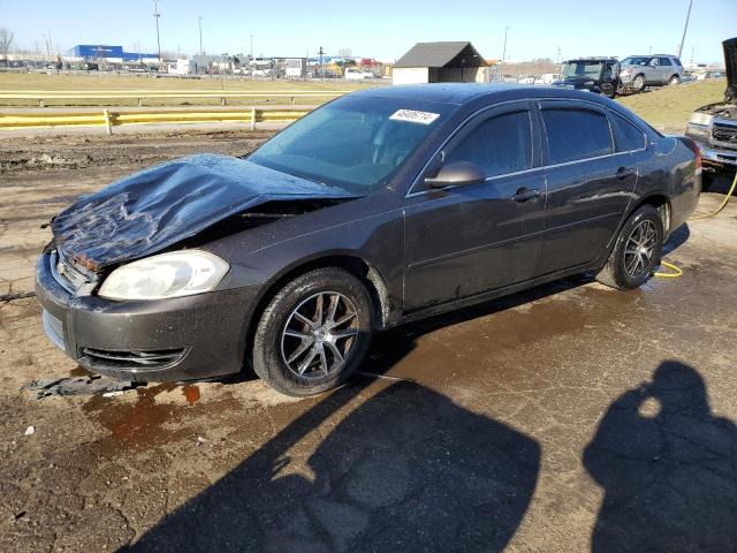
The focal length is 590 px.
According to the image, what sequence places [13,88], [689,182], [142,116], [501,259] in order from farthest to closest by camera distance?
[13,88] > [142,116] > [689,182] > [501,259]

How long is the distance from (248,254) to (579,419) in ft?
6.65

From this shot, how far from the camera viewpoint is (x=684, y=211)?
219 inches

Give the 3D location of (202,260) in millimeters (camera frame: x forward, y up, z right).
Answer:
(2898, 77, -820)

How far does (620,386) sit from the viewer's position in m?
3.65

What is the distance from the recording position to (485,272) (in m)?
3.96

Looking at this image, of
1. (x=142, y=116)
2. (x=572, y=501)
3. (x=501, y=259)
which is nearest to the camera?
(x=572, y=501)

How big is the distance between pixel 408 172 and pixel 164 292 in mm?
1567

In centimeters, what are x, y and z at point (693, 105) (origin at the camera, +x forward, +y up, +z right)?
(2109, 613, 1167)

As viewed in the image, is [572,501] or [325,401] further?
[325,401]

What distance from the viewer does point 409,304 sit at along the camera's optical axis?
12.0 ft

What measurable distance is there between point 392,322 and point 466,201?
0.90m

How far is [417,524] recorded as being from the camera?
2.47 meters

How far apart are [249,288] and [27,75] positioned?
6780 cm

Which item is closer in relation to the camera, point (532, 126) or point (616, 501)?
point (616, 501)

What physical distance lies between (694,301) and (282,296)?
3.91 m

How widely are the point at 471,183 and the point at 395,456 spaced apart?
5.58 feet

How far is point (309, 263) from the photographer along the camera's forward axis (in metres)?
3.19

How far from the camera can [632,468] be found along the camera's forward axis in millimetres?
2879

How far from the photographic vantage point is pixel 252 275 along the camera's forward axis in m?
2.95

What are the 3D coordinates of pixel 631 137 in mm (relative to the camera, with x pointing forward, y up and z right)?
(4891, 1154, 2188)

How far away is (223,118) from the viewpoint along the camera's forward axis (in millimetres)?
18359
